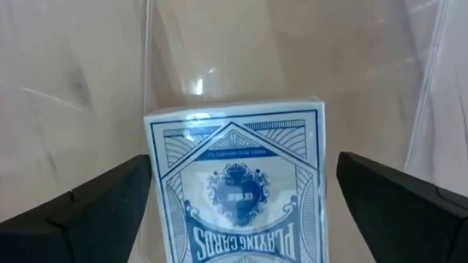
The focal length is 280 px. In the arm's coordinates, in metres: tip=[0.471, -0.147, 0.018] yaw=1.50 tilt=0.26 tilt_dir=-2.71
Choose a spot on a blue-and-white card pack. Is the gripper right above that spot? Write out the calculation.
Blue-and-white card pack: at (238, 153)
Going straight down, the gripper lands at: (251, 169)
Offset right in the picture ≈ -0.005 m
Offset up in the picture ≈ 0.008 m
Picture right, in the arm's axes = (cos(yaw), sin(yaw)) = (cos(1.50), sin(1.50)) = (0.071, 0.997)
Picture up, in the arm's axes = (-sin(yaw), cos(yaw)) = (-0.997, 0.071)
Move = offset right × picture right + offset up × picture up = -0.005 × (0.071, 0.997) + 0.008 × (-0.997, 0.071) = (-0.008, -0.004) m
Target = tip + move = (0.471, -0.147) + (-0.008, -0.004) = (0.463, -0.151) m
Distance to move = √((-0.008)² + (-0.004)²) = 0.009 m
Lined up (within 0.02 m)? 0.009 < 0.02, so yes
